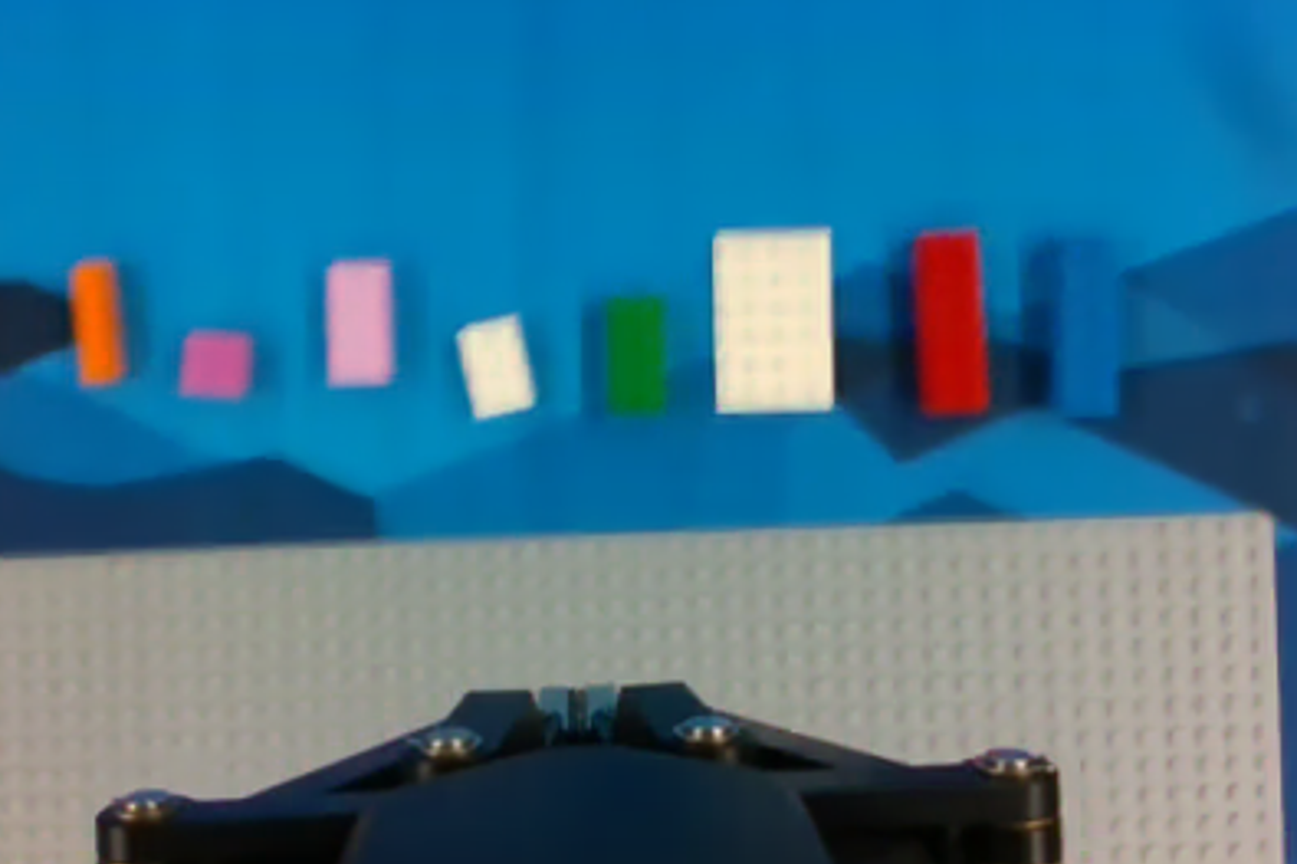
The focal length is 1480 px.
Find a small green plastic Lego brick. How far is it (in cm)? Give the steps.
Position in the image: (635, 317)
Endpoints: (637, 297), (637, 415)
Apparent size = 415 - 297 = 118 px
Actual size ≈ 3.2 cm
Depth = focal length · actual size / apparent size = 1480 · 3.2 / 118 = 40.1 cm
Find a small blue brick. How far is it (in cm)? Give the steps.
Position in the image: (1088, 280)
Endpoints: (1086, 241), (1086, 418)
Apparent size = 418 - 241 = 177 px
Actual size ≈ 4.9 cm
Depth = focal length · actual size / apparent size = 1480 · 4.9 / 177 = 41.0 cm
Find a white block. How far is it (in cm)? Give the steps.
Position in the image: (773, 326)
Endpoints: (773, 231), (773, 412)
Apparent size = 412 - 231 = 181 px
Actual size ≈ 5.0 cm
Depth = focal length · actual size / apparent size = 1480 · 5.0 / 181 = 40.9 cm
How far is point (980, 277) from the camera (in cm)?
40.7
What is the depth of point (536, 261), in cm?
41.6
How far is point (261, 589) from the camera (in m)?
0.416
